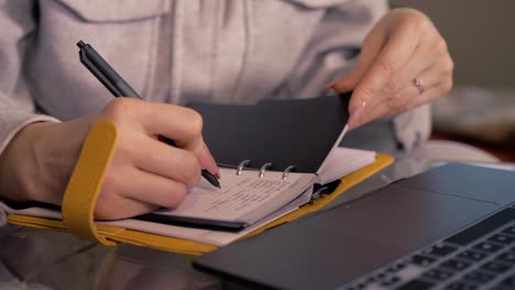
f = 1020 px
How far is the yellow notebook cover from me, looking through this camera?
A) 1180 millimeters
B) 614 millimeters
B)
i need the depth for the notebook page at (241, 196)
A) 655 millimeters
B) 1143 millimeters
A)
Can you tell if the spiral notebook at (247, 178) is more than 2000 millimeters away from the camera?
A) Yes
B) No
B)
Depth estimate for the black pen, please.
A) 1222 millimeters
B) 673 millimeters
B)
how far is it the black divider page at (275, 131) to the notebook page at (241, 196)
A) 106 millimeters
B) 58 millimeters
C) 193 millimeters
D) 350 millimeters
A)
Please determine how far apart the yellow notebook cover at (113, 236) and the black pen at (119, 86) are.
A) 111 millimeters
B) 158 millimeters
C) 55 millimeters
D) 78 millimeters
A)
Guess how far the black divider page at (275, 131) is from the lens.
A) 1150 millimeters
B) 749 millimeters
B)
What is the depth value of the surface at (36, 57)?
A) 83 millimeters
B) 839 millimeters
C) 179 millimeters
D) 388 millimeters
B)
